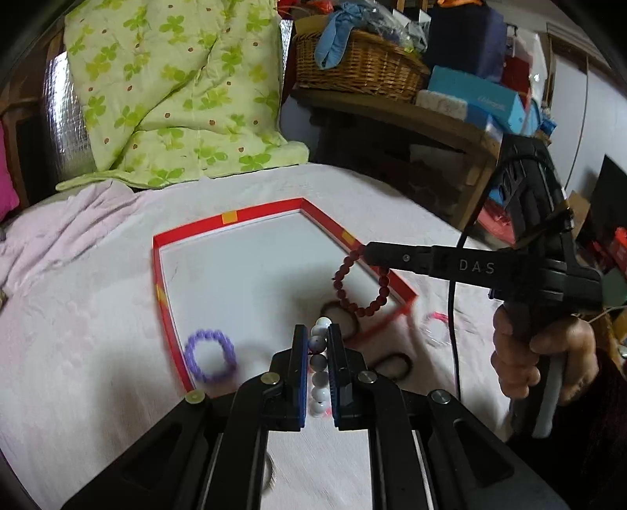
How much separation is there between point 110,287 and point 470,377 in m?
0.486

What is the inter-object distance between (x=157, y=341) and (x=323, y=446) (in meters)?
0.199

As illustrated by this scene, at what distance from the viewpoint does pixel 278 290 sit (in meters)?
0.283

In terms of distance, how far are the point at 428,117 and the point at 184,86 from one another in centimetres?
77.5

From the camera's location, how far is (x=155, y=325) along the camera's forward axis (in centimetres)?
22.8

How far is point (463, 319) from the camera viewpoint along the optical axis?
0.945 feet

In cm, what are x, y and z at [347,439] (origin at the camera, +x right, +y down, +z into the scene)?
(2.9, 14.7, 16.9)

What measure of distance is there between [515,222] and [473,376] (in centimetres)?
19.2

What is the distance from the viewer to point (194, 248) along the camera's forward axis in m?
0.319

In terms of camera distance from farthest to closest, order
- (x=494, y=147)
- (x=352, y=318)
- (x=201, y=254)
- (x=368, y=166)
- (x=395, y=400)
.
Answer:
(x=368, y=166), (x=494, y=147), (x=201, y=254), (x=352, y=318), (x=395, y=400)

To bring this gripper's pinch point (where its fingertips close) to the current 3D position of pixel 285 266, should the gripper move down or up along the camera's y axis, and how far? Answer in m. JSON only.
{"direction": "up", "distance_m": 0.038}

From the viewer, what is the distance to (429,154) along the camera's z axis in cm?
74.2

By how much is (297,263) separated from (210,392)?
198 millimetres

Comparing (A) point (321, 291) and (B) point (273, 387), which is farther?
(A) point (321, 291)

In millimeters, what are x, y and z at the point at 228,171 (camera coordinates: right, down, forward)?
(-228, -265, 584)

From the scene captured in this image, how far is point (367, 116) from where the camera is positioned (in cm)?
61.0

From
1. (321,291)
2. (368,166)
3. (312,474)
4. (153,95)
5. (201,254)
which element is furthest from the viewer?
(368,166)

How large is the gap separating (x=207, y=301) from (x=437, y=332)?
0.923 feet

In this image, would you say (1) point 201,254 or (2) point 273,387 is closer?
(2) point 273,387

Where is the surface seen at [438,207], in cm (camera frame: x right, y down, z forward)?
(46.5, -22.9, 78.3)

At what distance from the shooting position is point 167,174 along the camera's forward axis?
21.02 inches

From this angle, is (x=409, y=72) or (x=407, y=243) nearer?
(x=407, y=243)

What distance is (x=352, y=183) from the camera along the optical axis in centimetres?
61.2

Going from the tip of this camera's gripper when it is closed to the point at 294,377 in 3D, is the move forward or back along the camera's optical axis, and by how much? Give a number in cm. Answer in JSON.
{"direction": "back", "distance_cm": 5.1}

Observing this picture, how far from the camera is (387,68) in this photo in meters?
0.510

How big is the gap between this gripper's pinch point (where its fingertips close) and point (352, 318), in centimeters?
14.5

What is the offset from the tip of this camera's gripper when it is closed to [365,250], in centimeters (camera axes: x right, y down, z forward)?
(4.1, -4.9, 5.4)
